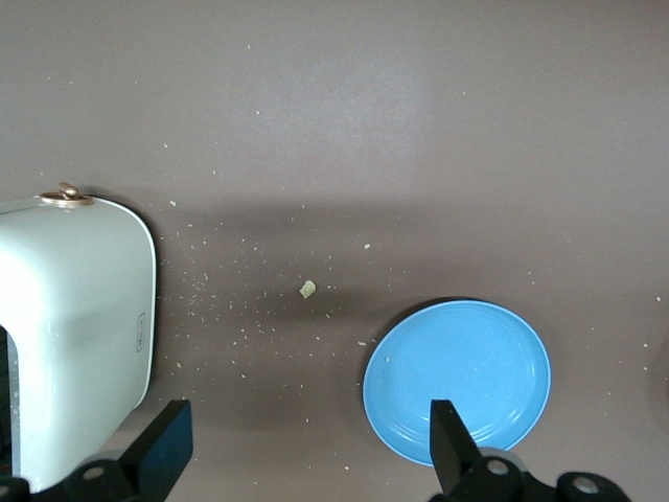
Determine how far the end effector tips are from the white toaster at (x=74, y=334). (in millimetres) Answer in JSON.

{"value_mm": 206}

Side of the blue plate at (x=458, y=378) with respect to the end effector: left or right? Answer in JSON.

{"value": "right"}

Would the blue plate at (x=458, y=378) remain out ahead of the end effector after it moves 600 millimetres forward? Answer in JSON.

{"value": false}

